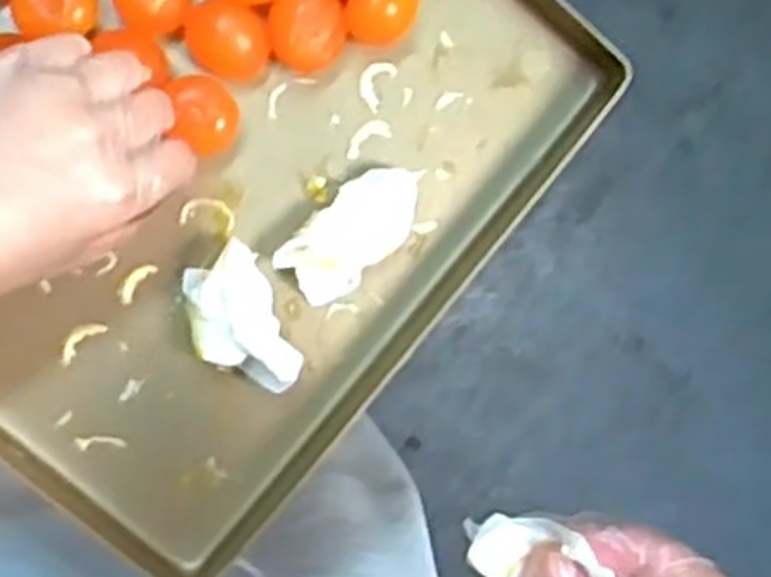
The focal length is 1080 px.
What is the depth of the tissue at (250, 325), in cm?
43.1
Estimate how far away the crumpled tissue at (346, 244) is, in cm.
43.9
